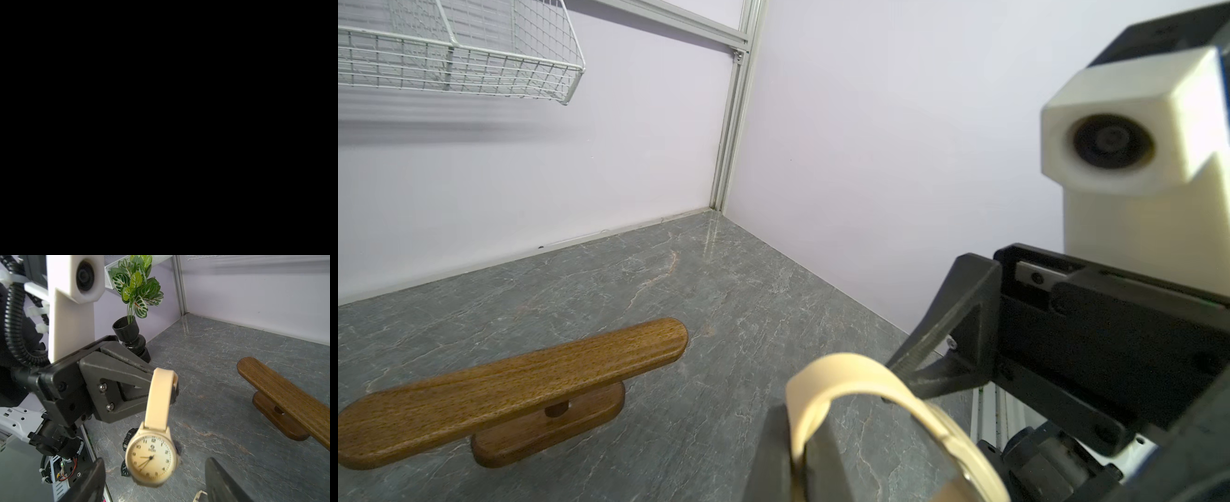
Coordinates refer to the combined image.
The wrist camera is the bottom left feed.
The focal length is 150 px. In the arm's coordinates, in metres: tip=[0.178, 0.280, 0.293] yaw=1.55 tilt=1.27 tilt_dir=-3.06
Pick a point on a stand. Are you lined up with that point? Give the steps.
Stand: pixel (308, 409)
Where the gripper would land, going straight down: (154, 467)
Gap right in the picture ≈ 0.229 m
Gap up in the picture ≈ 0.131 m
Picture right, in the arm's axes = (cos(yaw), sin(yaw)) = (cos(1.55), sin(1.55)) = (0.021, 1.000)
Picture up, in the arm's axes = (-sin(yaw), cos(yaw)) = (-1.000, 0.021)
Move = gap right * picture right + gap up * picture up = 0.229 * (0.021, 1.000) + 0.131 * (-1.000, 0.021) = (-0.126, 0.232) m
Target = tip + move = (0.178, 0.280) + (-0.126, 0.232) = (0.052, 0.512) m
Distance to move = sqrt((-0.126)^2 + 0.232^2) = 0.264 m
Lined up (within 0.02 m)? 0.264 >= 0.02, so no
